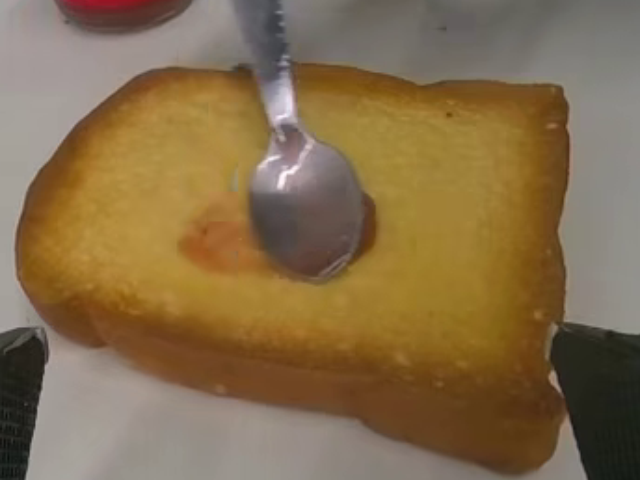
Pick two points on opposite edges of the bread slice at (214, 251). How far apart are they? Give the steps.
Physical size ≈ 13.2 cm
Endpoints: (17, 234), (564, 282)
Size in pixels = √((564 − 17)² + (282 − 234)²) = 549 px
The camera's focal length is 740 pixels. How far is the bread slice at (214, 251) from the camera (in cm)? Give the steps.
Depth = focal length × physical size / size in pixels = 740 × 13.2 / 549 = 17.8 cm
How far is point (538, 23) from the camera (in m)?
0.270
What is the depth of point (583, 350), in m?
0.095
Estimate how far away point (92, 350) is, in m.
0.195
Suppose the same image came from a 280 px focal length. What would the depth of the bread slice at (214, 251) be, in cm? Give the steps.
Depth = focal length × physical size / size in pixels = 280 × 13.2 / 549 = 6.7 cm
